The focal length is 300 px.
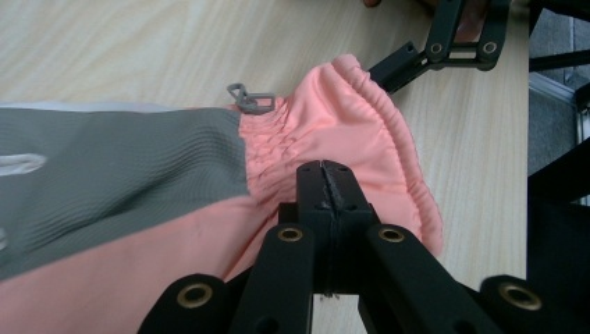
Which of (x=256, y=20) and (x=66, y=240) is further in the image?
(x=256, y=20)

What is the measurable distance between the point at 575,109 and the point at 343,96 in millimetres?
1237

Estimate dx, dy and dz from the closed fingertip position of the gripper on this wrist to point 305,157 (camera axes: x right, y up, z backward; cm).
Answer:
(-0.5, 1.2, -3.0)

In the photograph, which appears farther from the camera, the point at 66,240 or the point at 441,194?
the point at 441,194

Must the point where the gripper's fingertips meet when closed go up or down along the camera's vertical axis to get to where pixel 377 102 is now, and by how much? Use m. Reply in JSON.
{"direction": "up", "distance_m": 0.039}

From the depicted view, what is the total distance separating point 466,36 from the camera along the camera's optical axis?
148 millimetres

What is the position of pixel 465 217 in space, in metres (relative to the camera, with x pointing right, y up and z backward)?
(0.095, -0.028, -0.168)

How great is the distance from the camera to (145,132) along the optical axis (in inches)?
5.49

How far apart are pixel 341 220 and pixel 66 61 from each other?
0.548 feet

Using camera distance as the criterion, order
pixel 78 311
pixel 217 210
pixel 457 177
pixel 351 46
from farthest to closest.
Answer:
pixel 351 46 > pixel 457 177 > pixel 217 210 > pixel 78 311

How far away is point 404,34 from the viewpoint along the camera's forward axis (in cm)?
21.1

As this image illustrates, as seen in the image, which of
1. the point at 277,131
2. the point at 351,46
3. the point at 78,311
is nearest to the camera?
the point at 78,311

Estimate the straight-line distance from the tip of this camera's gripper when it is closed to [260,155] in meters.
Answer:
0.04

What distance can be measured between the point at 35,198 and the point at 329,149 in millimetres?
119

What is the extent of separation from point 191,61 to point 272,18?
0.201 ft

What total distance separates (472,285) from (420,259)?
120 mm

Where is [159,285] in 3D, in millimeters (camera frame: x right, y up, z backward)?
(-50, -44, -110)

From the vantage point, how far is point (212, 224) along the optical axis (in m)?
0.13

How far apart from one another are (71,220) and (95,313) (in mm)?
35

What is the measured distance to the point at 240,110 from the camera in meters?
0.16

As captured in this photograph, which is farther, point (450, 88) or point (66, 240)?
point (450, 88)

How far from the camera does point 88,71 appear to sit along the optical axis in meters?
0.16

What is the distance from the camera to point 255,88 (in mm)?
172

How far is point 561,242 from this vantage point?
0.28 meters

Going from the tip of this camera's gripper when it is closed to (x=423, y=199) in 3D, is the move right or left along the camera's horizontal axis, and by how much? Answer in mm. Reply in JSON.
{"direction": "right", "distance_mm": 46}

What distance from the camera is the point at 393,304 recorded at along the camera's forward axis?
58 mm

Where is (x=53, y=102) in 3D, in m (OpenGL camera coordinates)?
(-0.118, 0.032, -0.147)
